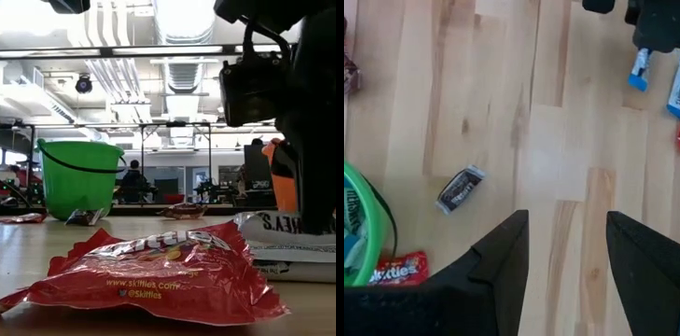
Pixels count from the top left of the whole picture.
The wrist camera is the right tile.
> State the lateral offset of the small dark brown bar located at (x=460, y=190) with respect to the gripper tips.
left: 112 mm
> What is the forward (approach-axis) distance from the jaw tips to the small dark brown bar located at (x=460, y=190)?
248 mm
